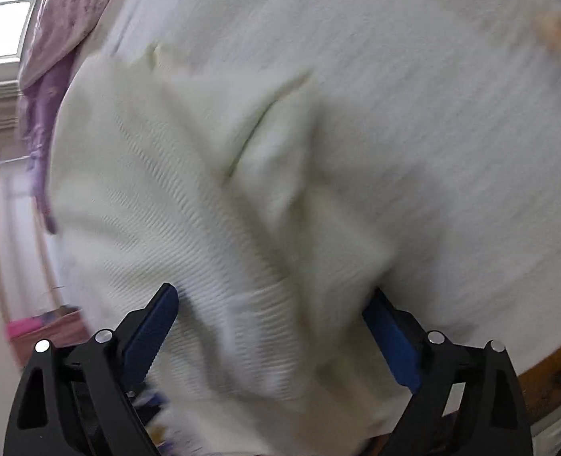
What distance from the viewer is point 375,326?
0.093 meters

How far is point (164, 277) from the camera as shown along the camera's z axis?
4.29 inches

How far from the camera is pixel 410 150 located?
84 millimetres

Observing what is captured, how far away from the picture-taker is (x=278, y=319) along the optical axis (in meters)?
0.091

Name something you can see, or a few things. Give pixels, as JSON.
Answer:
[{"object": "sweater", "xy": [207, 199]}, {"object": "lilac bedcover", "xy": [52, 79]}]

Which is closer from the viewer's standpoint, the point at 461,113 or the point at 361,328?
the point at 461,113

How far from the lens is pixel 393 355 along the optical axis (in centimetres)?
7.8

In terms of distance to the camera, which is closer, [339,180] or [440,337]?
[440,337]

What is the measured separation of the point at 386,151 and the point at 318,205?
0.037 meters

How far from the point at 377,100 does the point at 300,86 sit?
0.035m

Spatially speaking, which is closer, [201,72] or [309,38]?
[309,38]

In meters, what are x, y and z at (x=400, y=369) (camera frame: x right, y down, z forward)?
(0.044, 0.051, 0.071)

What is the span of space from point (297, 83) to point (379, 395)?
0.530 ft

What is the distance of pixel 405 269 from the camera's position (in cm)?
9.5

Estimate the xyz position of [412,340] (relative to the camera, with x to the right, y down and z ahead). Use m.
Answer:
(0.046, 0.039, 0.070)

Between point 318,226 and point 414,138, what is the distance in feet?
0.177

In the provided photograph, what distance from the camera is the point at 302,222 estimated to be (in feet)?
0.337

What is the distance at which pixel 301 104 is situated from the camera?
0.324 ft
